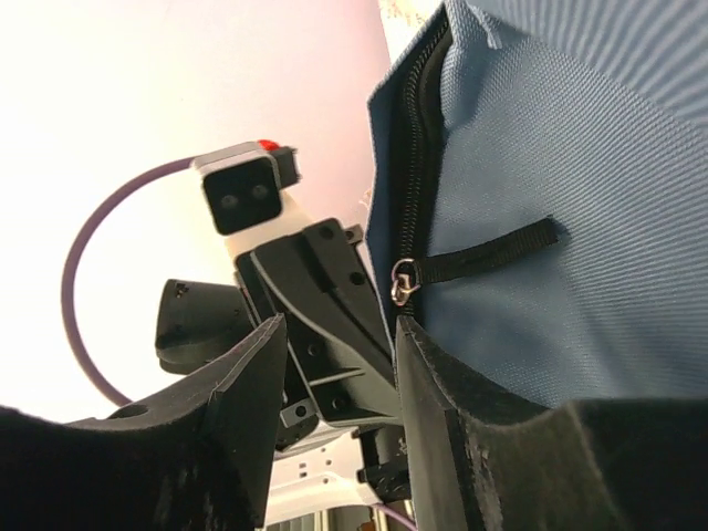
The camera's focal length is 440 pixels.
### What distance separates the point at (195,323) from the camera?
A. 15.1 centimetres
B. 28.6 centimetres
B.

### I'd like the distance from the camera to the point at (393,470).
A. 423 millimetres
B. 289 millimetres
A.

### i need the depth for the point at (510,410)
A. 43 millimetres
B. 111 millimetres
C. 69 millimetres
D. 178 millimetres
C.

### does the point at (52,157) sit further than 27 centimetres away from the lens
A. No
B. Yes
B.

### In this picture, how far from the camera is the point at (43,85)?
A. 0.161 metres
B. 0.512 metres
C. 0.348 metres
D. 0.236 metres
B.

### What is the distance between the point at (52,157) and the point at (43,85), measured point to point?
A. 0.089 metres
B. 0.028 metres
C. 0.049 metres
A.

